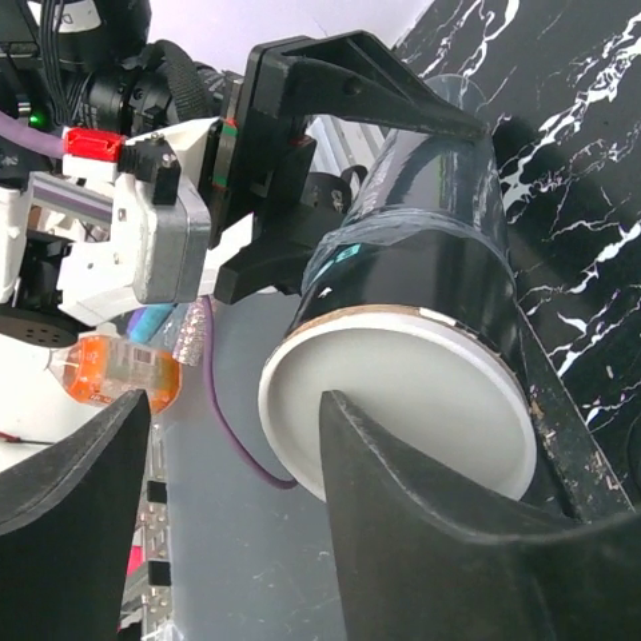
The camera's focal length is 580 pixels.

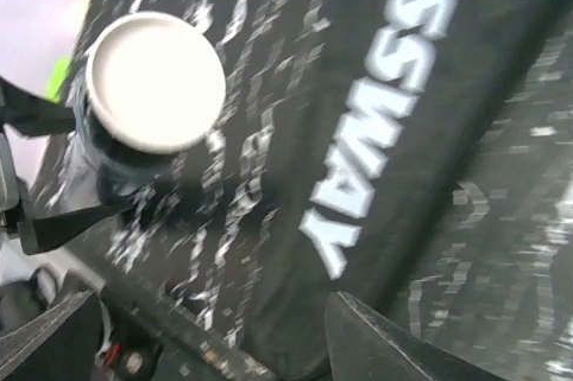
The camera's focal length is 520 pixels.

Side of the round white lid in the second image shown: left.
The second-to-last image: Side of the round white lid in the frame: right.
